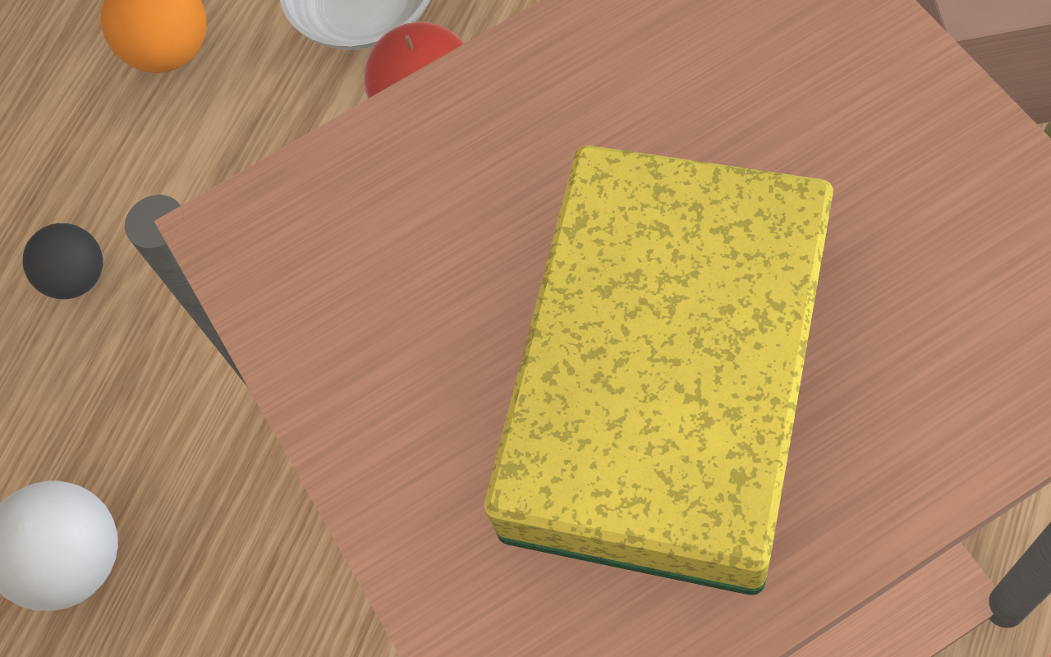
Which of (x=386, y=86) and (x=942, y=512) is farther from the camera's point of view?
(x=386, y=86)

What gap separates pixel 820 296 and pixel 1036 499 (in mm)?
343

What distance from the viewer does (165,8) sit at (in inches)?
30.94

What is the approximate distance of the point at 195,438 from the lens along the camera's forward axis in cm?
72.7

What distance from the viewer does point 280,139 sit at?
0.801 metres

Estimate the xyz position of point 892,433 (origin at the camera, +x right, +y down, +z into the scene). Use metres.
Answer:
(0.098, 0.028, 0.360)

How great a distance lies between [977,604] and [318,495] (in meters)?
0.386

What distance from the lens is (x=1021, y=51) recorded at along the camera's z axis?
680 millimetres

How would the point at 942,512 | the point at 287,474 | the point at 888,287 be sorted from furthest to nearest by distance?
the point at 287,474
the point at 888,287
the point at 942,512

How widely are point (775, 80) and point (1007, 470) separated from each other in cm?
13.6

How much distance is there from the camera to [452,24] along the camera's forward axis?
2.696ft

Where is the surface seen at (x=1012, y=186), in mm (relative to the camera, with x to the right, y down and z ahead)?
(139, -41, 386)

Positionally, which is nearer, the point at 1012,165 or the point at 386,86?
the point at 1012,165

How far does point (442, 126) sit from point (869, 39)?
13.3cm

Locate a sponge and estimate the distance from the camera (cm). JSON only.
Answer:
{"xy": [663, 369], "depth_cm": 34.5}

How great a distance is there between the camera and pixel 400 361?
1.262ft

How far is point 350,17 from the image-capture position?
0.828m

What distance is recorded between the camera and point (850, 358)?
1.213ft
